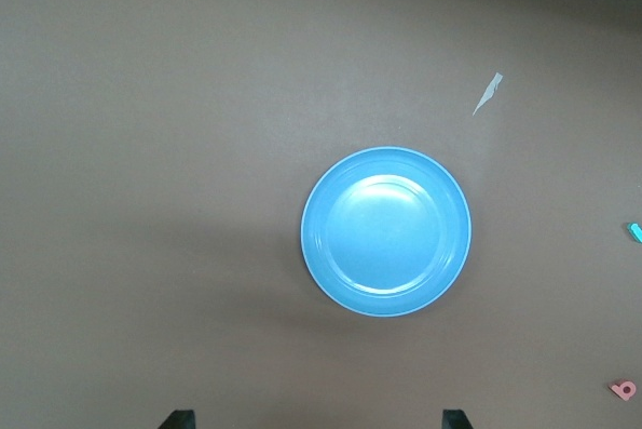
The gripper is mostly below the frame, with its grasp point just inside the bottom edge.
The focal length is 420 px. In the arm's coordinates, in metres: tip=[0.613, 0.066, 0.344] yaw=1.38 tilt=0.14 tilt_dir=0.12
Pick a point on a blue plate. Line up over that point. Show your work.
Blue plate: pixel (322, 229)
Where the gripper would land: (325, 251)
Gap right in the image ≈ -0.003 m
Gap up in the image ≈ 0.026 m
Image right, in the arm's axes = (cos(yaw), sin(yaw)) = (cos(1.38), sin(1.38)) = (0.190, 0.982)
Image up, in the arm's axes = (-sin(yaw), cos(yaw)) = (-0.982, 0.190)
Move = gap right × image right + gap up × image up = -0.003 × (0.190, 0.982) + 0.026 × (-0.982, 0.190) = (-0.026, 0.002) m
Goal = tip + move = (0.613, 0.066) + (-0.026, 0.002) = (0.587, 0.068) m
Distance to move = √((-0.026)² + 0.002²) = 0.026 m
Lined up already (within 0.02 m)? 0.026 ≥ 0.02, so no
